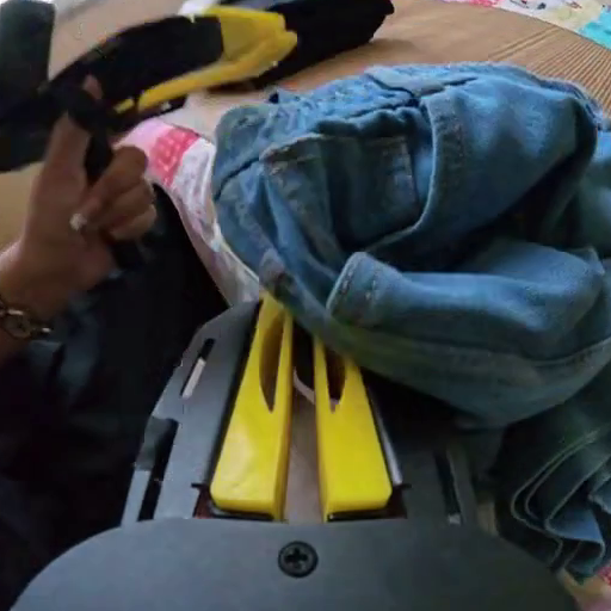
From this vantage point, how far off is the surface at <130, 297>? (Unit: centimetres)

35

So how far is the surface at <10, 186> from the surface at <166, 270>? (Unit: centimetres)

140

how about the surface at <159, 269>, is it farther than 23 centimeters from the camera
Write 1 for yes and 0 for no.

1

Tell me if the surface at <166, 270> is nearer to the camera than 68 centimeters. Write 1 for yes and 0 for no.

1

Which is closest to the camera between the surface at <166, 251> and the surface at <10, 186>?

surface at <166, 251>

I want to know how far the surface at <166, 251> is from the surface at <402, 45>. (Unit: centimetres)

54

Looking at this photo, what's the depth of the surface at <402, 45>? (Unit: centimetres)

48

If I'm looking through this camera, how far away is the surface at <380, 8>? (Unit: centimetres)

47

